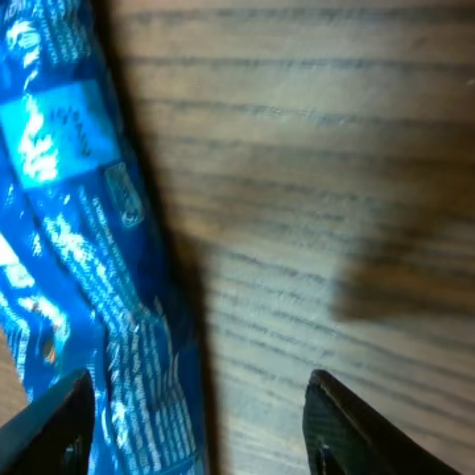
Alignment to the blue packet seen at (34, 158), two components please: lateral and vertical. A rough figure will do.
Left 1 in, up 2 in.

